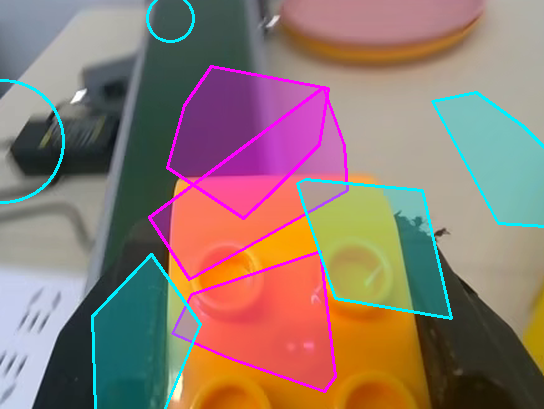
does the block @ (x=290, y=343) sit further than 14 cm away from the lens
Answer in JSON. {"estimate": false}
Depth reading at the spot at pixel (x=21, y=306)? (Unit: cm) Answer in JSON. {"estimate_cm": 27.7}
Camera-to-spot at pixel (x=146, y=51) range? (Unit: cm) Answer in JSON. {"estimate_cm": 40.1}
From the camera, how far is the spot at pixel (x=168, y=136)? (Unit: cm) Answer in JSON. {"estimate_cm": 30.6}
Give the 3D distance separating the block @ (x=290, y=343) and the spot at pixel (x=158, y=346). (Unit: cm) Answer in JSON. {"estimate_cm": 1.7}
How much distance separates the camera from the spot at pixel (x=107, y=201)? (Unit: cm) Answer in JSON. {"estimate_cm": 26.9}
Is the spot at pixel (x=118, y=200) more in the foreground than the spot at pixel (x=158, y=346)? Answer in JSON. {"estimate": false}
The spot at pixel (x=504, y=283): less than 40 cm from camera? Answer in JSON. {"estimate": true}
